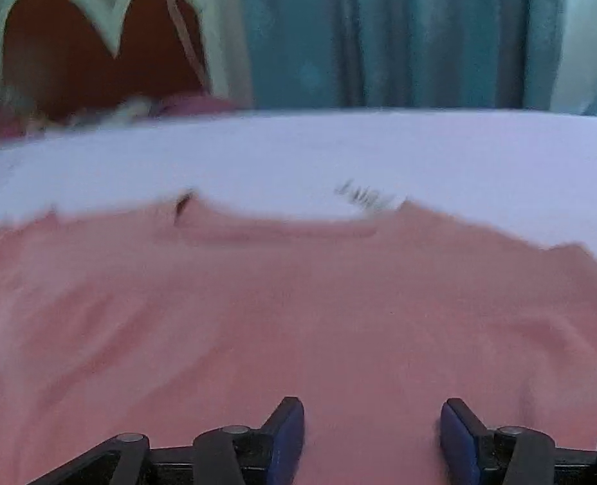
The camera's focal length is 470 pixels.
> How far is the spot at (468, 125) from me, looking through this camera, in centimeters?
It's 42.8 centimetres away.
> Seen from the camera, which is farther off, the spot at (331, 124) or the spot at (463, 285)?
It would be the spot at (331, 124).
> How much distance separates the camera from the spot at (352, 93), in centimeters?
Approximately 129.7 centimetres.
